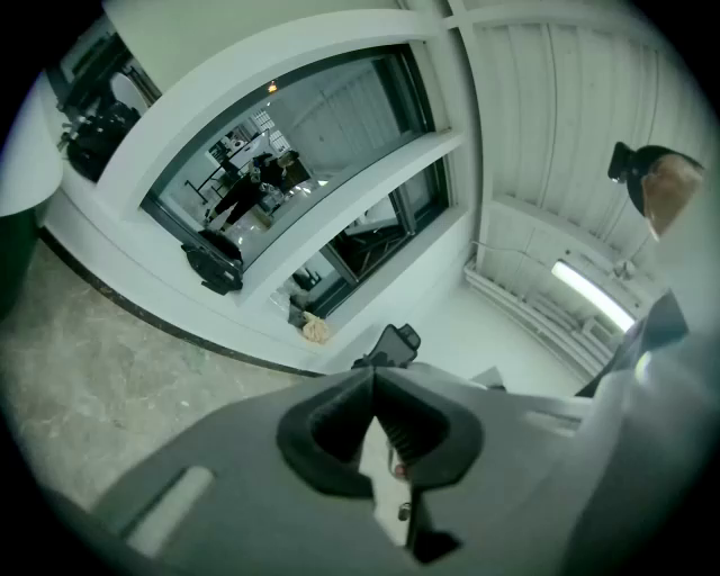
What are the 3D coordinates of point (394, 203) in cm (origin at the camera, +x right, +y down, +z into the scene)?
(24.4, -69.2, 135.4)

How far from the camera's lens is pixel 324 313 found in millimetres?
1550

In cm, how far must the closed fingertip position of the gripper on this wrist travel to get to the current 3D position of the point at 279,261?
88.7

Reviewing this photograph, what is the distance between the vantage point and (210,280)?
2.216ft

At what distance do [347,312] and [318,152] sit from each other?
4.26m

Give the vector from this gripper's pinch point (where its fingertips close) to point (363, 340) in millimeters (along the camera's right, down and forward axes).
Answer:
(-26, 548, 1643)

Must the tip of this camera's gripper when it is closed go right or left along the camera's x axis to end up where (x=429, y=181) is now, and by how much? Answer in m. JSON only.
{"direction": "right", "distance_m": 0.672}

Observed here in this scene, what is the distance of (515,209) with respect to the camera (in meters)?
1.18

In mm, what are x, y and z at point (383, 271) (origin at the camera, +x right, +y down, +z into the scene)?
(162, -115, 1556)

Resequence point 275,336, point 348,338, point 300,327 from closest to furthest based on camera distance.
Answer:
point 275,336, point 300,327, point 348,338

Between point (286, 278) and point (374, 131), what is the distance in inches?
101.31

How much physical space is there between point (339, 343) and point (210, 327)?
1047 mm

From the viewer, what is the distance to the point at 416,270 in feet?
5.18

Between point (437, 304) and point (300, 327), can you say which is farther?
point (437, 304)

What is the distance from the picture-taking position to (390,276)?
1.50 meters

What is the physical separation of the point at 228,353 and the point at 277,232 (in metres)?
0.89

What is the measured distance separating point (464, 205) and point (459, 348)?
1905 millimetres

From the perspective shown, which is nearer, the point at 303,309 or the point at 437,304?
the point at 303,309

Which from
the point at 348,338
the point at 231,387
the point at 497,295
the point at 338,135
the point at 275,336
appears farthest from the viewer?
the point at 338,135

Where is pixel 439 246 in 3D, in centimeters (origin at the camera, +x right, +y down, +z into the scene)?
(73.4, -37.1, 159.2)

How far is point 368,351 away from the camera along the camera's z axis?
6.524ft

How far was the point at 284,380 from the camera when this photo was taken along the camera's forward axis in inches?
47.50

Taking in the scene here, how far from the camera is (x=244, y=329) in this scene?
880 mm

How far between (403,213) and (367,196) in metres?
0.64

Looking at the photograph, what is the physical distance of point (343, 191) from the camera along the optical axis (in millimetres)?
986

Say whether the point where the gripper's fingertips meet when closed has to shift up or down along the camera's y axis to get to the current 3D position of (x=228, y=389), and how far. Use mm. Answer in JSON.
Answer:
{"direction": "down", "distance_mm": 563}

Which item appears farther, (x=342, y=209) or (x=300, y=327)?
(x=300, y=327)
